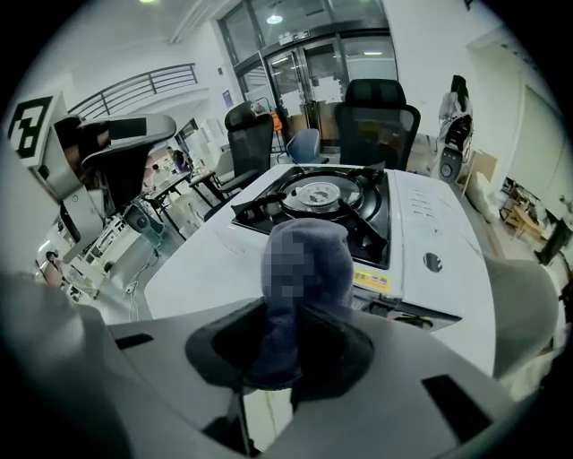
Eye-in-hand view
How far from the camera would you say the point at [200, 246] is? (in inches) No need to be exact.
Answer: ~12 inches
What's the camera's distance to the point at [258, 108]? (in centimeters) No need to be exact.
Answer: ~240 centimeters
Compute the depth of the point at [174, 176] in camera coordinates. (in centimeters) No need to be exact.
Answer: ~152 centimeters
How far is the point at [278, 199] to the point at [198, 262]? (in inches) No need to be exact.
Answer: ~9 inches
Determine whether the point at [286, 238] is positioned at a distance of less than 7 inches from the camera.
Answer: yes
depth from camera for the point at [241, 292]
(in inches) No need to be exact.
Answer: ~8 inches
